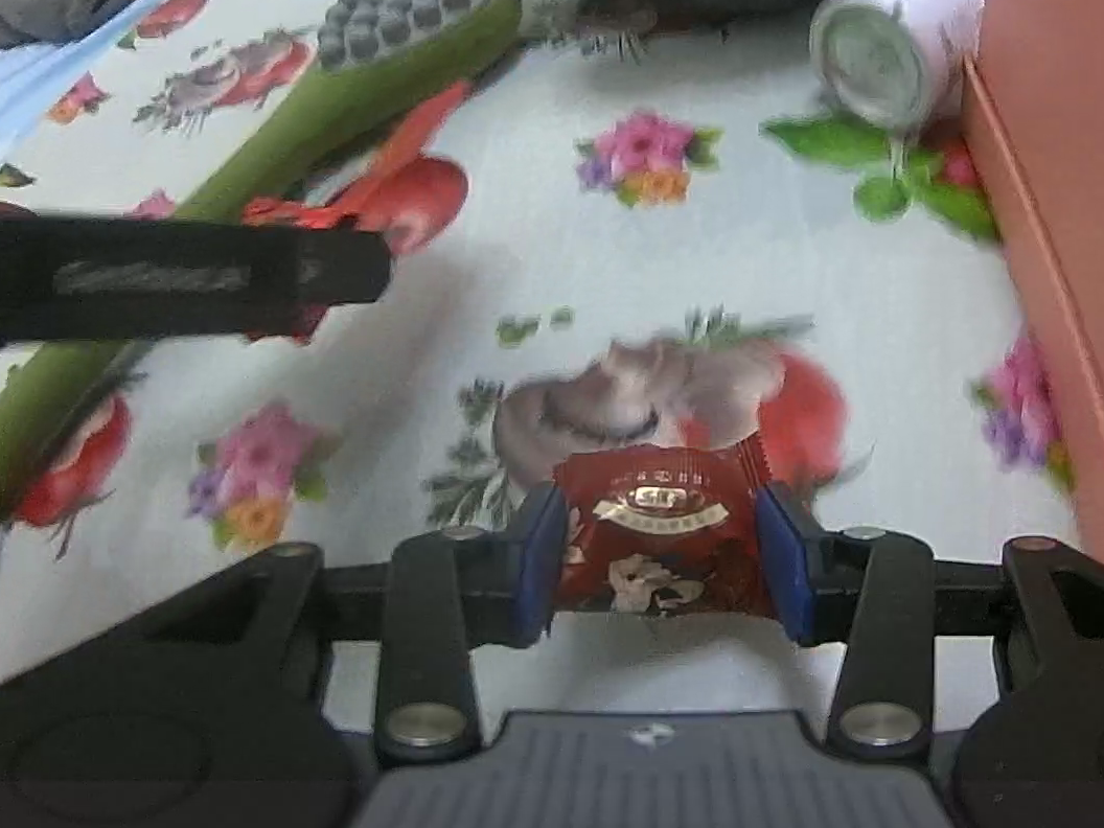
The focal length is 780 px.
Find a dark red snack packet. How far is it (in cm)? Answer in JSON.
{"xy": [663, 538], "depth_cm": 14.4}
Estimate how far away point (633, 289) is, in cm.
26.1
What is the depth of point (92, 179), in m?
0.358
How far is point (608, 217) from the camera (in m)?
0.286
